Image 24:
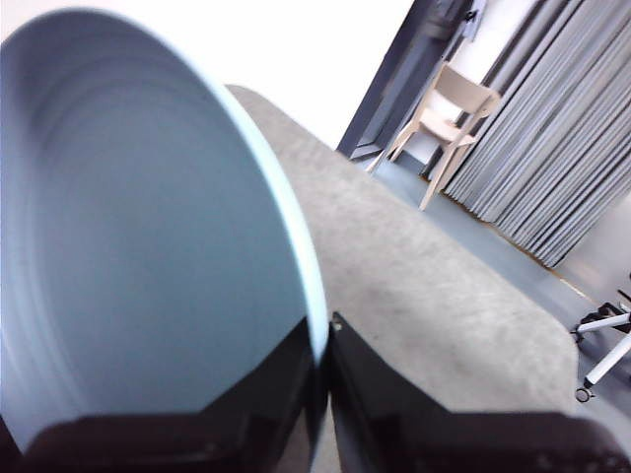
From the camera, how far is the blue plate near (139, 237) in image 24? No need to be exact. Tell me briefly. I'd estimate 17 cm.
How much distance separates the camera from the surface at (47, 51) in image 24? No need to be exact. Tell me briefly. About 16 cm from the camera.
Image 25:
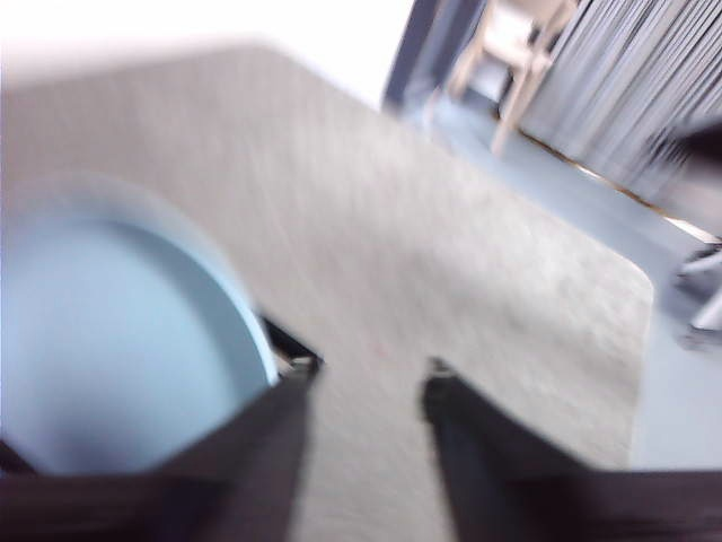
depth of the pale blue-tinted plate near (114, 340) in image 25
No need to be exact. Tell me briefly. It's 30 cm away.
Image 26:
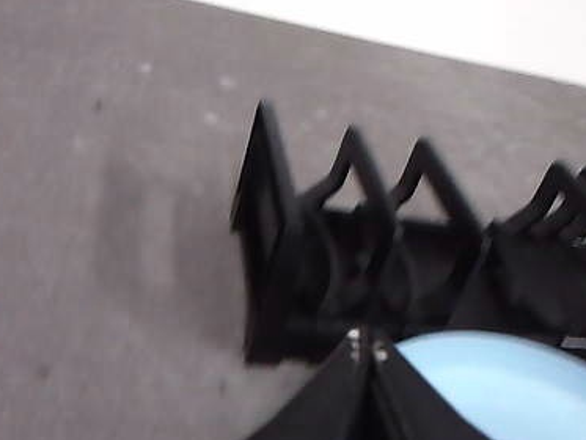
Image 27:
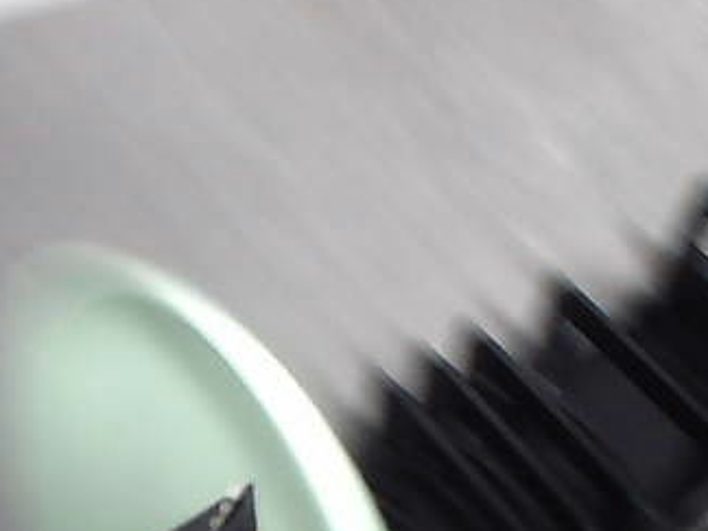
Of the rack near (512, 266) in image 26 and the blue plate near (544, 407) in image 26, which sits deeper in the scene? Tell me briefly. Looks like the rack.
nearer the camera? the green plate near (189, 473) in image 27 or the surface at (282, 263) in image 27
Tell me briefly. The green plate near (189, 473) in image 27, I think.
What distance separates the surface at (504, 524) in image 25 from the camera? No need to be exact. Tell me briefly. 8 cm or so.
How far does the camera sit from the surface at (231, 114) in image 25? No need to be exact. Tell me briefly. Estimated at 77 cm.
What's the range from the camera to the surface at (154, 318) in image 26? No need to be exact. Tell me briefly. About 35 cm.
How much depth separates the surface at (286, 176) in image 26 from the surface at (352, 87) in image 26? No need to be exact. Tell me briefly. The surface at (352, 87) in image 26 is 33 cm farther back.
